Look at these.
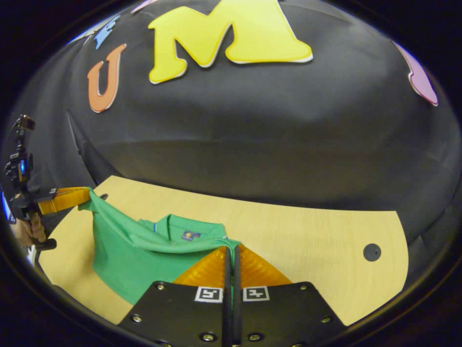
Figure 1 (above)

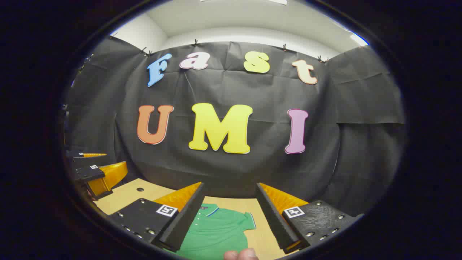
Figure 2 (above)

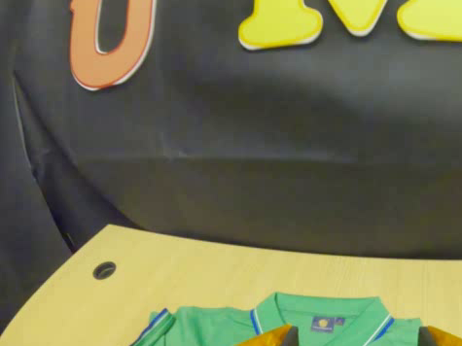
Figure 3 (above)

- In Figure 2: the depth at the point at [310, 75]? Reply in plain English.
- The z-distance from the camera to the point at [310, 75] is 68.5 centimetres.
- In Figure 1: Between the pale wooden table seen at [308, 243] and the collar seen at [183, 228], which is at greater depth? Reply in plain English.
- Comparing how far the pale wooden table seen at [308, 243] and the collar seen at [183, 228] are from the camera, the farther is the collar.
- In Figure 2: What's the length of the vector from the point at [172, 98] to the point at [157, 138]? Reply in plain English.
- The point at [172, 98] and the point at [157, 138] sit about 31.2 centimetres from each other.
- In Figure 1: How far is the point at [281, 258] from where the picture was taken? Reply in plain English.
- Looking through the camera, the point at [281, 258] is about 23.4 centimetres away.
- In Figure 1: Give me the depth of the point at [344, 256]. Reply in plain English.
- Relative to the camera, the point at [344, 256] sits at a depth of 20.1 centimetres.
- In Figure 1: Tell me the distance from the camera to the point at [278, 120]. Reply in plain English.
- The distance between the lens and the point at [278, 120] is 25.3 centimetres.
